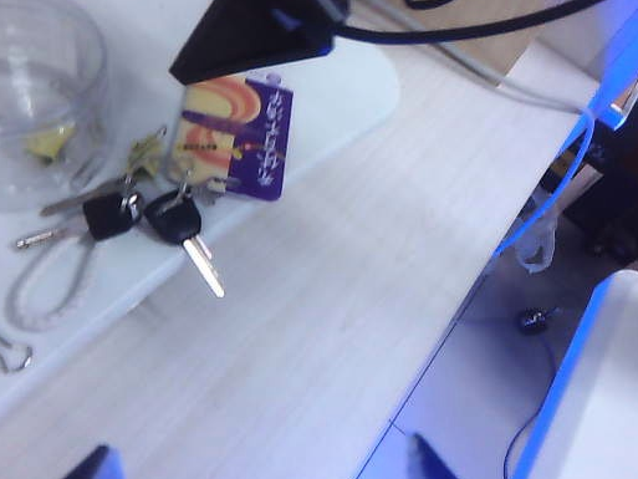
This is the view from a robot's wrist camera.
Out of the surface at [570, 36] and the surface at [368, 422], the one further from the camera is the surface at [570, 36].
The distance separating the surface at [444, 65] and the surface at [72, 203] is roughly 0.400 m.
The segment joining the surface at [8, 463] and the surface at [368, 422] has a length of 0.199 m.
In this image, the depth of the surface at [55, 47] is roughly 0.342 m.
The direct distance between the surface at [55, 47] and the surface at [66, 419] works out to 0.217 m.
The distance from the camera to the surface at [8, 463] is 0.287 m.
